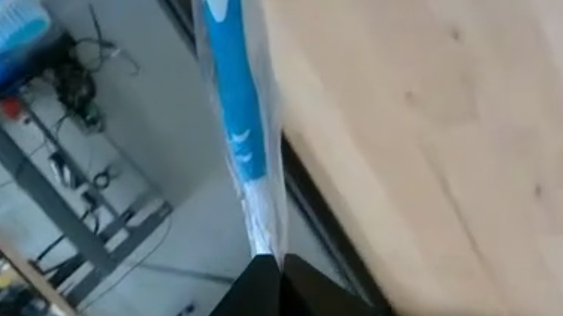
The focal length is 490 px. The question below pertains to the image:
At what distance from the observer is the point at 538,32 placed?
0.253 meters

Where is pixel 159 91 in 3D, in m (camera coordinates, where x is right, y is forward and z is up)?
(-0.514, 1.991, 0.276)

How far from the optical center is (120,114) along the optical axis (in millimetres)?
2319

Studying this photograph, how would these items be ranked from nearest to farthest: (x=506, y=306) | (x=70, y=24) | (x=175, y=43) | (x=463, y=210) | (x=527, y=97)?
(x=527, y=97) < (x=463, y=210) < (x=506, y=306) < (x=175, y=43) < (x=70, y=24)

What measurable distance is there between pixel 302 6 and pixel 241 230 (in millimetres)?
2060

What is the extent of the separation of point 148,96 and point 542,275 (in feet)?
6.241

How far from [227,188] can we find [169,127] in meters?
0.375

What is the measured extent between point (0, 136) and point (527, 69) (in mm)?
2488

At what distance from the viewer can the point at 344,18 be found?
0.308m

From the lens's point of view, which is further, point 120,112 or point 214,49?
point 120,112

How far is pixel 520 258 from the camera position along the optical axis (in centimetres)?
34.5

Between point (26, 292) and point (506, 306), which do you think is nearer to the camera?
point (506, 306)

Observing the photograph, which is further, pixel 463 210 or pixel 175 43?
pixel 175 43

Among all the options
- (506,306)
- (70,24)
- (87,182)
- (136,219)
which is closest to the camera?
(506,306)

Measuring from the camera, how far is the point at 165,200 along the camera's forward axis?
2635 mm

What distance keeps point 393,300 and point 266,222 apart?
389mm

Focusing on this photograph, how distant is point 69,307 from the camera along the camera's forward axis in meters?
2.179

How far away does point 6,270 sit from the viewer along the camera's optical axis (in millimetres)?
2301

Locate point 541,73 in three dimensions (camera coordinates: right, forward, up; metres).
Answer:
(0.131, 0.264, 0.042)

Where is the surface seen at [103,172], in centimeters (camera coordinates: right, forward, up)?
(-107.7, 282.2, -8.5)

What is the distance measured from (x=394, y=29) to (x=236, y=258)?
2358 millimetres

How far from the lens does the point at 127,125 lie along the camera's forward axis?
2344 millimetres

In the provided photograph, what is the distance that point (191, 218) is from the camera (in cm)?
256.1
